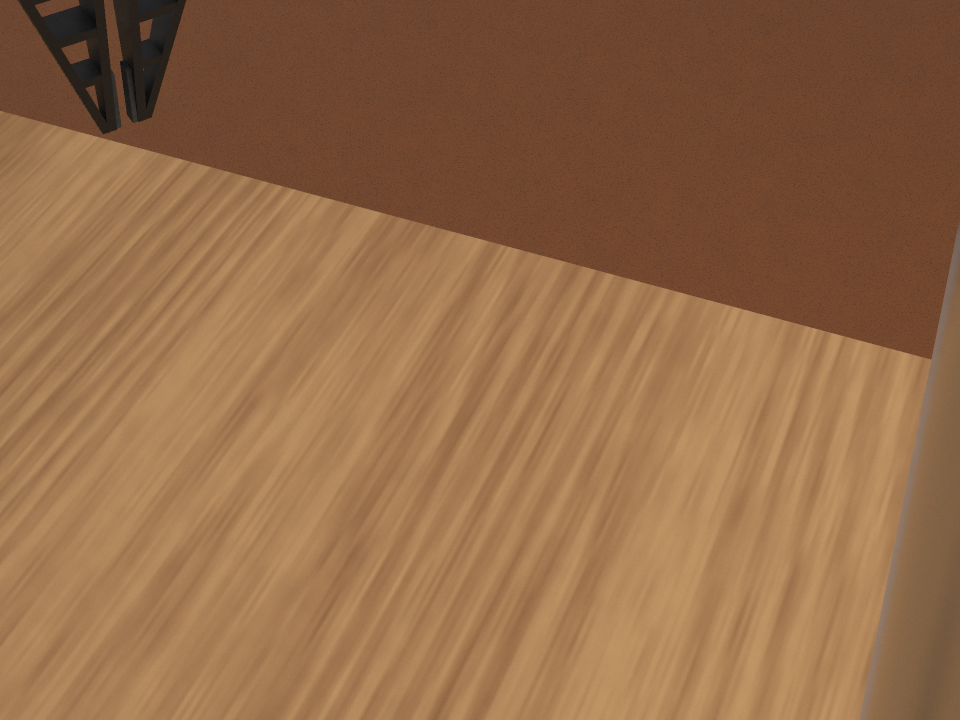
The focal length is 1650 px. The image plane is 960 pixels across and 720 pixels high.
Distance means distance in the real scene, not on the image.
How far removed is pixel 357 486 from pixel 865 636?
8.88 inches

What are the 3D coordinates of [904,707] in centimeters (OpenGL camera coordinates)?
(3.6, -2.9, -13.9)

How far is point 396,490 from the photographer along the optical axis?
724mm

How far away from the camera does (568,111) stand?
2538 mm

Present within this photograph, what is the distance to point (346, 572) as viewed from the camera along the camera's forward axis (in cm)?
68.9

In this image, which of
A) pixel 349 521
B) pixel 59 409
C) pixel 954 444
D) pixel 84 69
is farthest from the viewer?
pixel 59 409

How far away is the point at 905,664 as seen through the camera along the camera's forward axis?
0.453ft

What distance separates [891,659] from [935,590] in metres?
0.01

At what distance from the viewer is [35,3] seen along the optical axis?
0.42 meters

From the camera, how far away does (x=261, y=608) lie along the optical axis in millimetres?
674

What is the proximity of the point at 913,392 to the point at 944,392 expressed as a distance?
67.6 cm

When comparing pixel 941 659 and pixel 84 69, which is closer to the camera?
pixel 941 659

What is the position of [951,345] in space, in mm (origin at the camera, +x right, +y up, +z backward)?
(35, 1, -123)

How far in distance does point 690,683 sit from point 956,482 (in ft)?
1.78

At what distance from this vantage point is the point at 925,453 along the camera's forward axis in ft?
0.43

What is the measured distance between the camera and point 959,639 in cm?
12.9

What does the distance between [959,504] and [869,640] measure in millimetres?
569

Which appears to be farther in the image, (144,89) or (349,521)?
(349,521)

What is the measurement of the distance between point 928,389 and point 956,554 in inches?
0.51

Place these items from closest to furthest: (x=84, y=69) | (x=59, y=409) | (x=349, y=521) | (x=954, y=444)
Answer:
(x=954, y=444) → (x=84, y=69) → (x=349, y=521) → (x=59, y=409)

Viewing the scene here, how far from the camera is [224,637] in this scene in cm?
66.3

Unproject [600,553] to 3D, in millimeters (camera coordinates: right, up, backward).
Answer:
(51, -82, -700)

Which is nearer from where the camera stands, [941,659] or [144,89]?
[941,659]
